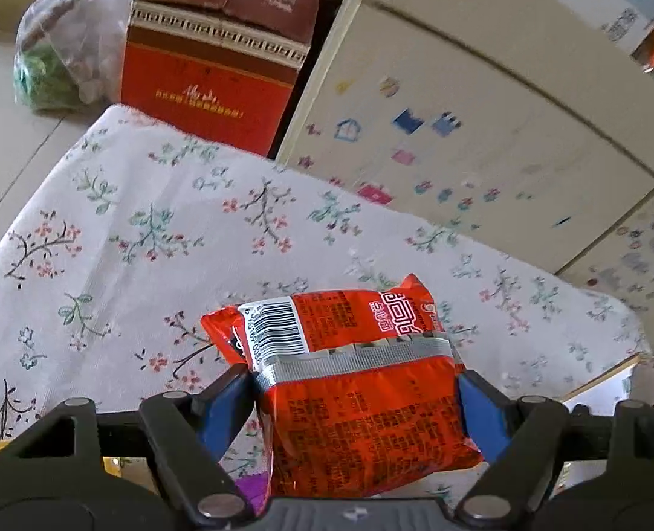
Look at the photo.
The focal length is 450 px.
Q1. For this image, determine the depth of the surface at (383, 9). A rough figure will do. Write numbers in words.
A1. twenty-three centimetres

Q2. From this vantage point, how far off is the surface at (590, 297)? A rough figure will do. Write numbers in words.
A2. thirty-eight centimetres

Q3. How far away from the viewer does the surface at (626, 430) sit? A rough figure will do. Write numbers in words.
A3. seven centimetres

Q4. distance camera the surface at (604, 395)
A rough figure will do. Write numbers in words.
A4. twenty-six centimetres

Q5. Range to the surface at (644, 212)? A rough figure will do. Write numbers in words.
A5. thirty-one centimetres

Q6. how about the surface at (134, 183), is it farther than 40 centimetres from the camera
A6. no

